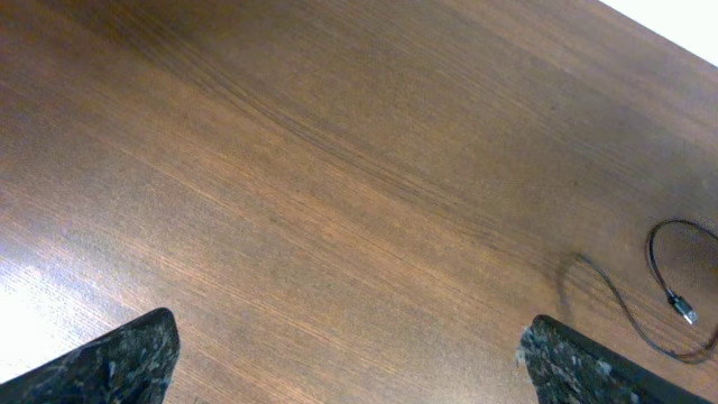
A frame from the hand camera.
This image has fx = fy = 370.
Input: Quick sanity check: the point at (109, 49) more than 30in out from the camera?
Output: no
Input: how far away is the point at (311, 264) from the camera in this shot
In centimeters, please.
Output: 38.0cm
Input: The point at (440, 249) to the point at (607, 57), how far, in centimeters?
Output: 38.1cm
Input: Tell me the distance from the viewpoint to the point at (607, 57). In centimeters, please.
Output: 51.0cm
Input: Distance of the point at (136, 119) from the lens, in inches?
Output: 15.2in
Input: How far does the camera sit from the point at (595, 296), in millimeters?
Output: 421mm
